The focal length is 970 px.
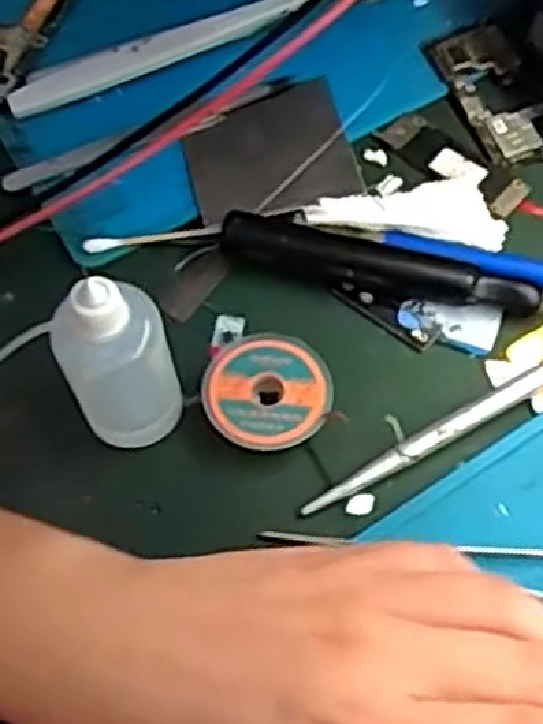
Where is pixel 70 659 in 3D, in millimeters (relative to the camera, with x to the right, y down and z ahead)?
(-51, 76, 245)

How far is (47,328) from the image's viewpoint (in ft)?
1.003

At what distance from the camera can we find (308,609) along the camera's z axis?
259 millimetres

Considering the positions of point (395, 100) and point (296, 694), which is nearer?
point (296, 694)

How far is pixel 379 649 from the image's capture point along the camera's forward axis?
0.251 m

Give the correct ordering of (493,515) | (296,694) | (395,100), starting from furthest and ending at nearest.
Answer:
(395,100) > (493,515) > (296,694)

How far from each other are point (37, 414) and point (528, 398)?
0.594 ft

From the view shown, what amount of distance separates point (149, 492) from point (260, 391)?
0.178ft

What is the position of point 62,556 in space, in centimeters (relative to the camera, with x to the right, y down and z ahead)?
(-5.9, 5.5, 27.4)

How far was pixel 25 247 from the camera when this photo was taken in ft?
1.274

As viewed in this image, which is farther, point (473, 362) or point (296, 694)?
point (473, 362)

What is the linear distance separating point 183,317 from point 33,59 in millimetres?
149

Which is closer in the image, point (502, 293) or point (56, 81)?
point (502, 293)

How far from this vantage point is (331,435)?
1.132 ft

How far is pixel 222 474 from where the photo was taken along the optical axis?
13.63 inches

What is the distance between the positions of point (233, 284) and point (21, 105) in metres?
0.130

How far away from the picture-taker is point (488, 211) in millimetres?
391

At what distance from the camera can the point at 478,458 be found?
1.128 feet

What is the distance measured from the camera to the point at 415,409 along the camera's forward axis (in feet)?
1.172

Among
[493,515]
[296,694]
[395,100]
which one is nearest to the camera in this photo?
[296,694]

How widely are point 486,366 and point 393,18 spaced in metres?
0.176

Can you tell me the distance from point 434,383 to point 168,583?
14.1 cm

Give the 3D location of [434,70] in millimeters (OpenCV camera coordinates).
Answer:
(71, -127, 427)
